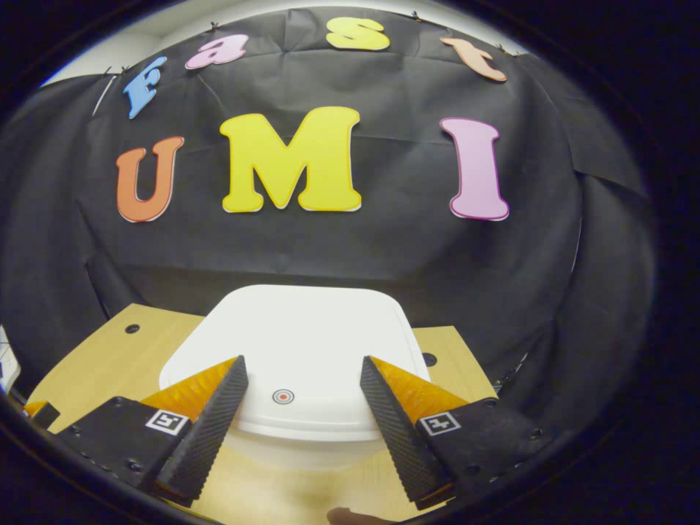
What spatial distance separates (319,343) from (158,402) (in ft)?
0.476

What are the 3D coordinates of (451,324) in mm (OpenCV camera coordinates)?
(315, 205, 637)

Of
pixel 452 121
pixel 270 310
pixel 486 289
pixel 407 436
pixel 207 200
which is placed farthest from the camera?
pixel 486 289

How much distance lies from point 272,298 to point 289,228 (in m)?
0.327

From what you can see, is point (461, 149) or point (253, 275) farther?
point (253, 275)

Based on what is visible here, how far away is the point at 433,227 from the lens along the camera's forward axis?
53.0 centimetres

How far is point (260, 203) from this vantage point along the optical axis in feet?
1.709

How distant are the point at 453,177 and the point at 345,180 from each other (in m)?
0.261

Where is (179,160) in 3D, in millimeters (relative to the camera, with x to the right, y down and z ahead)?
(-462, -344, 467)

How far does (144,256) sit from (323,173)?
63.2 cm

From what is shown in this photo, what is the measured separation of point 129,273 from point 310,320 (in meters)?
0.805

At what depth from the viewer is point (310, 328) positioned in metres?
0.211

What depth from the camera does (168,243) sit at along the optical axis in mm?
532

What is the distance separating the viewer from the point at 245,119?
0.447 m

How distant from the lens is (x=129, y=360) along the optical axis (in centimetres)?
34.4

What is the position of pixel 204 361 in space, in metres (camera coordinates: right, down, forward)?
(-0.114, 0.092, 0.146)

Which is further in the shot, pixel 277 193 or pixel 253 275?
pixel 253 275

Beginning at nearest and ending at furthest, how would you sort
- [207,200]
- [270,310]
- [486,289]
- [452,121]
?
[270,310] < [452,121] < [207,200] < [486,289]

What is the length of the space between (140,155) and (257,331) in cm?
76.3

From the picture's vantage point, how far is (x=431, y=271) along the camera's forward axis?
0.571 metres

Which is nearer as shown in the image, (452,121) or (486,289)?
(452,121)

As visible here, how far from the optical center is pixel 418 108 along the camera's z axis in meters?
0.442

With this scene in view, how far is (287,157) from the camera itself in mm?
488
